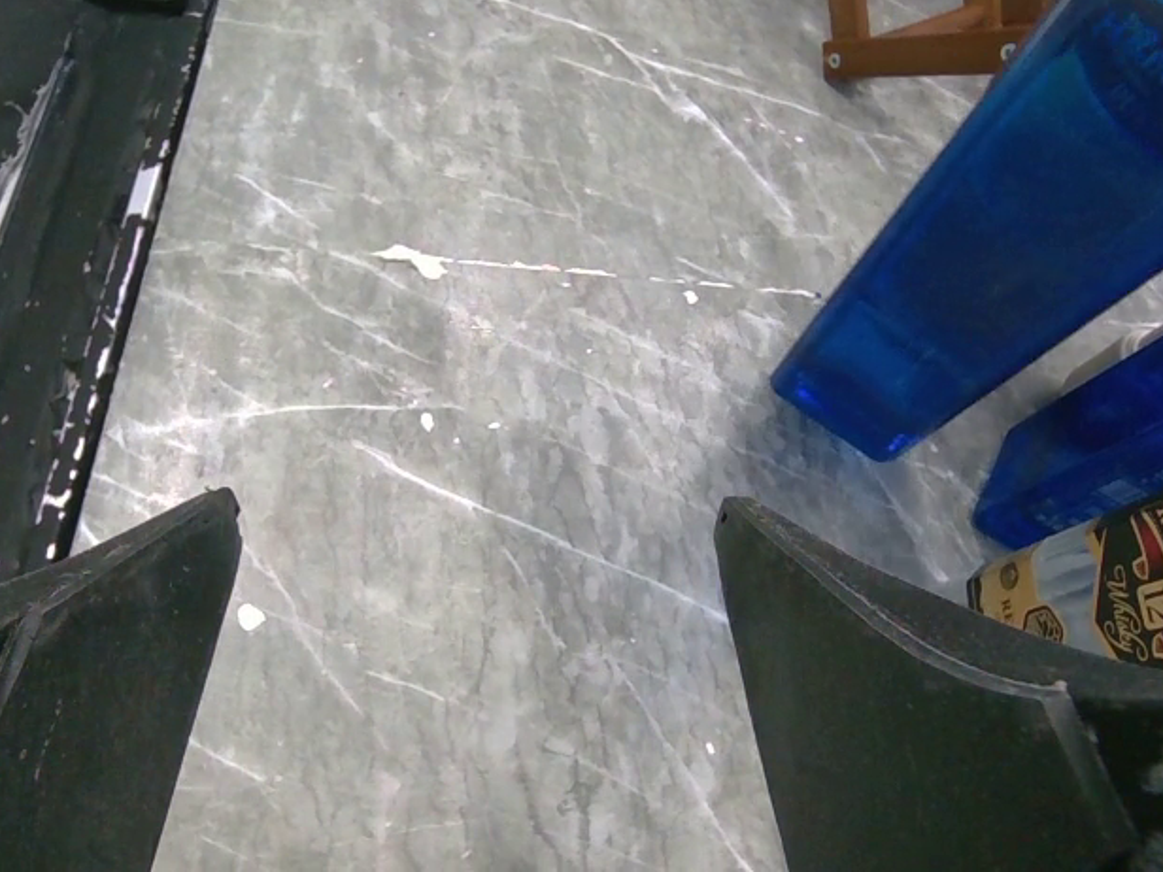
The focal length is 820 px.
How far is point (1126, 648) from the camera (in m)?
0.229
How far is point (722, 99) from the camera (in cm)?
45.2
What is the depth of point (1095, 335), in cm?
41.2
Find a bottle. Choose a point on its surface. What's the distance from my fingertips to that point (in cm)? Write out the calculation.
Where the fingertips would meet: at (472, 518), depth ≈ 14.9 cm
Bottle: at (1114, 153), depth ≈ 20.6 cm
Ahead = object depth − fingertip depth = 20.6 − 14.9 = 5.7 cm
Right of the fingertips ≈ 16.1 cm
Down from the fingertips ≈ -8.5 cm
Straight-line distance = √(ahead² + right² + down²) = √(5.7² + 16.1² + (-8.5)²) = 19.1 cm
